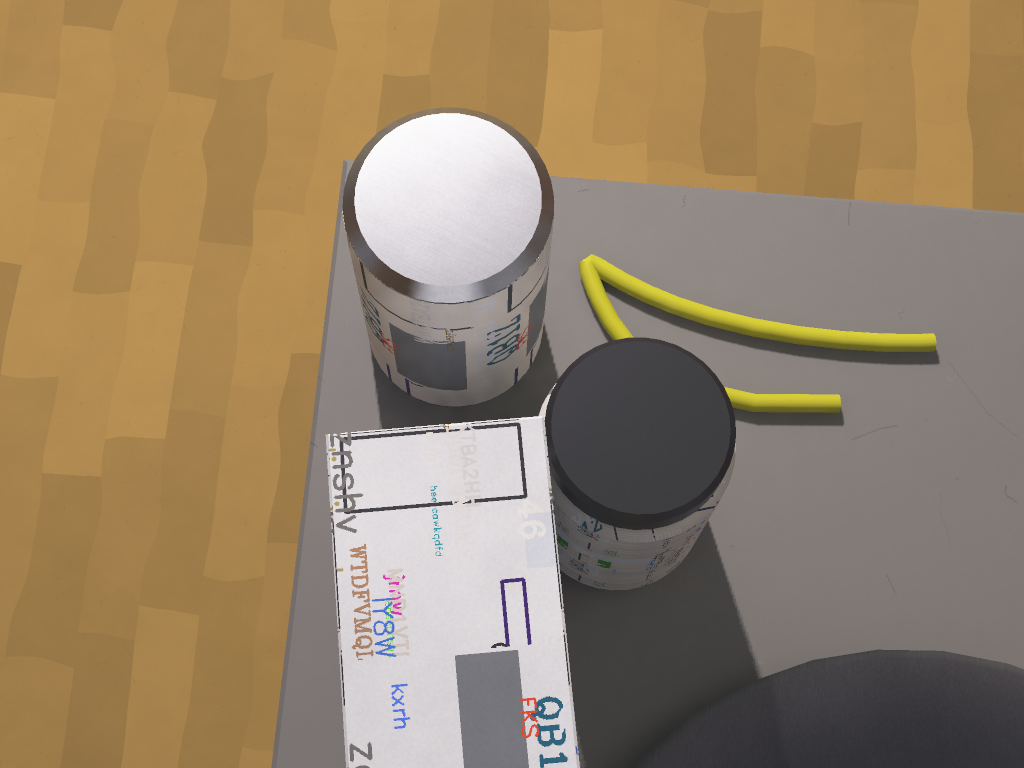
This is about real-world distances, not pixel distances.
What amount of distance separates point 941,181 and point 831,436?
96.3 cm

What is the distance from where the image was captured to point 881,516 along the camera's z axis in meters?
0.609

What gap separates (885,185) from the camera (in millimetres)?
1516

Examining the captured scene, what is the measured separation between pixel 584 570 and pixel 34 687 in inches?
36.39

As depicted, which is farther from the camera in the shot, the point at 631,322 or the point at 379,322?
the point at 631,322

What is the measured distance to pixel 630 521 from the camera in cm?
49.6

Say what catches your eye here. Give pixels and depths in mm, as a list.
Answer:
- jar (635, 459): 499 mm

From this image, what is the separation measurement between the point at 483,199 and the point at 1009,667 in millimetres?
248

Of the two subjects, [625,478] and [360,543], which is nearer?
[360,543]

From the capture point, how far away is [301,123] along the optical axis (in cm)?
152.6

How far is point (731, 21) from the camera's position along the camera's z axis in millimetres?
1563

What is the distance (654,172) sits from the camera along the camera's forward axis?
1.516 m

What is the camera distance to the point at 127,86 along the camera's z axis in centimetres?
153.4

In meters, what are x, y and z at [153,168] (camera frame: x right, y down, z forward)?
(-0.327, -0.197, 1.511)

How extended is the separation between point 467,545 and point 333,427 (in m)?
0.186

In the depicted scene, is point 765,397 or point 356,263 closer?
point 356,263

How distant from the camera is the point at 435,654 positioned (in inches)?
16.98

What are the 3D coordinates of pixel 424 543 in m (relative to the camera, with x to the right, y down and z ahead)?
(-0.023, 0.042, 0.440)
